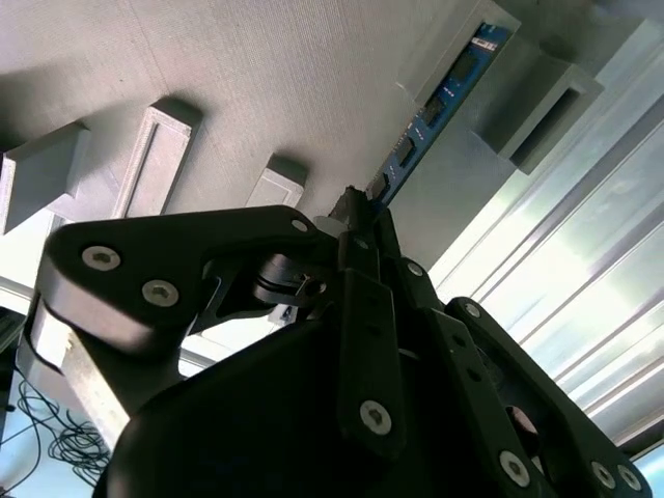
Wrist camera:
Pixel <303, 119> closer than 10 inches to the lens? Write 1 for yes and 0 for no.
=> 1
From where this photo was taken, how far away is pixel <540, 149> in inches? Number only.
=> 5.5
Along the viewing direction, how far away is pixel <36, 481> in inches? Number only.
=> 64.0
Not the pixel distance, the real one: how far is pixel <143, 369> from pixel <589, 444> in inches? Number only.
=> 3.7
